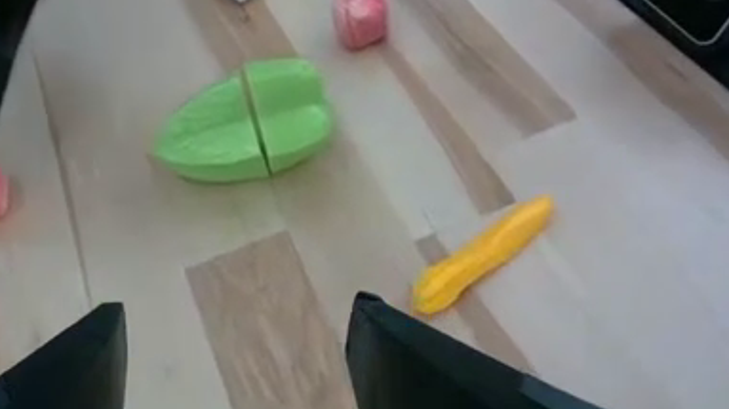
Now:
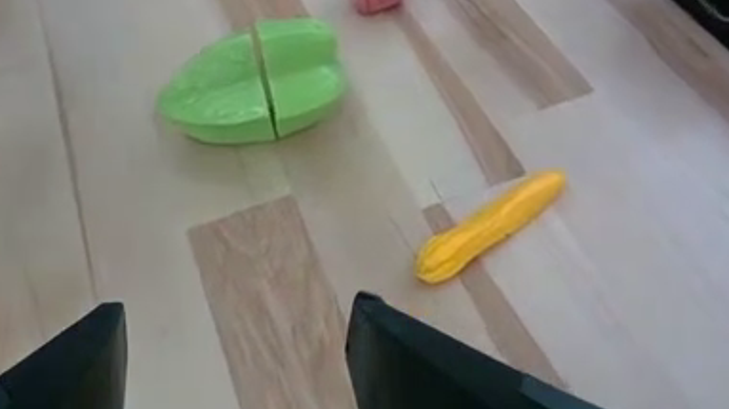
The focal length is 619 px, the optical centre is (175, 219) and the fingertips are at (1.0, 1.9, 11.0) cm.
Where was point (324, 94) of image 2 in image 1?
[314, 132]
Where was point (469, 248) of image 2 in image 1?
[462, 277]
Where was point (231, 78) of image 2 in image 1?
[223, 120]
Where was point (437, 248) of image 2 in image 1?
[432, 279]
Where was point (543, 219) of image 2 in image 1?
[534, 246]
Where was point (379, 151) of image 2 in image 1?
[371, 184]
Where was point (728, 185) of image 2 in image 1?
[714, 206]
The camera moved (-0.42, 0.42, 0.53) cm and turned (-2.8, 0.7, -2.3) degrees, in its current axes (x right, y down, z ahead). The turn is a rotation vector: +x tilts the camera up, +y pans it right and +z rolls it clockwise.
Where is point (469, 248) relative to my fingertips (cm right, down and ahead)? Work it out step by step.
Match in image 1: (462, 277)
Lens distortion: small
With the camera's turn undone = (462, 277) rotated by (2.8, -0.7, 2.3) degrees = (450, 258)
Parallax in x = 450 − 469 = -19 px
Pixels from centre = 450 − 175 = 275 px
Depth = (focal length × move right − pixels from centre × move ahead) ÷ parallax = (619 × (-0.42) − 275 × 0.53) ÷ (-19) = (-259.98 − 145.75) ÷ (-19) = -405.73 ÷ (-19) = 21.4 cm
Right of the camera = (x − centre x) × depth ÷ focal length = (469 − 175) × 21.4 ÷ 619 = 10.2 cm
Down from the camera = (y − centre y) × depth ÷ focal length = (248 − 219) × 21.4 ÷ 619 = 1.0 cm
Offset = (right, down, depth) − fingertips = (10.2, 1.0, 21.4) − (1.0, 1.9, 11.0) = (9.2, -0.9, 10.4) cm
Between the fingers? no
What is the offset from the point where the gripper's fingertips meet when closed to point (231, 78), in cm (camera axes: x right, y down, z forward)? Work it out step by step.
Match in image 1: (223, 120)
Lens distortion: small
With the camera's turn undone = (223, 120) rotated by (2.8, -0.7, 2.3) degrees = (220, 91)
Parallax in y = 91 − 78 = 13 px
Pixels from centre = 91 − 219 = -128 px
Depth = (focal length × move down − pixels from centre × move ahead) ÷ parallax = (619 × 0.42 − (-128) × 0.53) ÷ 13 = (259.98 − (-67.84)) ÷ 13 = 327.82 ÷ 13 = 25.2 cm
Right of the camera = (x − centre x) × depth ÷ focal length = (231 − 175) × 25.2 ÷ 619 = 2.3 cm
Down from the camera = (y − centre y) × depth ÷ focal length = (78 − 219) × 25.2 ÷ 619 = -5.7 cm
Offset = (right, down, depth) − fingertips = (2.3, -5.7, 25.2) − (1.0, 1.9, 11.0) = (1.3, -7.6, 14.2) cm
Between the fingers? no
